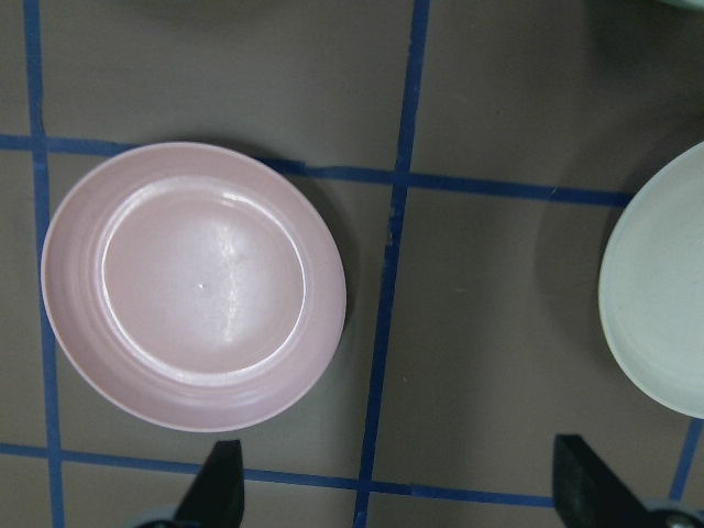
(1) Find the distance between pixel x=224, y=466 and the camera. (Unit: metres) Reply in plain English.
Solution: The camera is separated from pixel x=224, y=466 by 0.13 metres.
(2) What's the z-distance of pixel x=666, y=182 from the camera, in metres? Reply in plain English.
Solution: The z-distance from the camera to pixel x=666, y=182 is 0.31 metres.
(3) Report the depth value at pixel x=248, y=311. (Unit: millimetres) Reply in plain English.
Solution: From the lens, pixel x=248, y=311 is about 365 millimetres away.
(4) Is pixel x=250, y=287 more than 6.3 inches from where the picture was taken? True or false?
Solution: true
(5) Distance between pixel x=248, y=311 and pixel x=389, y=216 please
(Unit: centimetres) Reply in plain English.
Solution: The direct distance between pixel x=248, y=311 and pixel x=389, y=216 works out to 12 centimetres.
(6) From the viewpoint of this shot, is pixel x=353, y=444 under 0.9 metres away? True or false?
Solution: true
